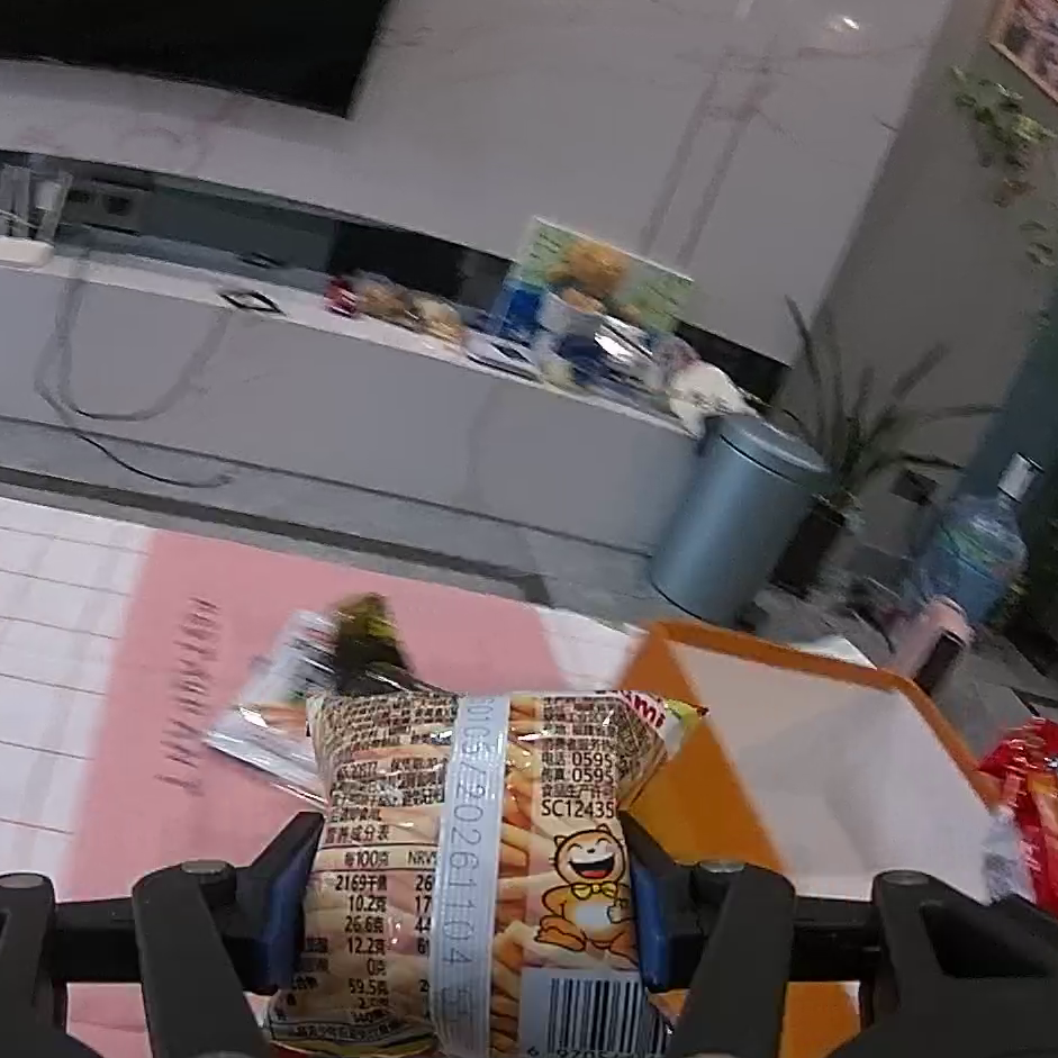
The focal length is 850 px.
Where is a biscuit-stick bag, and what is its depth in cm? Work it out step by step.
Location: (470, 919)
Endpoints: (317, 854), (630, 889)
Size in pixels = sqrt((630 - 317)^2 + (889 - 854)^2) = 315 px
Real size: about 4.8 cm
Depth = focal length * real size / size in pixels = 850 * 4.8 / 315 = 13.0 cm
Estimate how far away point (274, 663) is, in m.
0.48
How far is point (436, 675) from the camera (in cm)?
54.2
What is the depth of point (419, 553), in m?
1.55
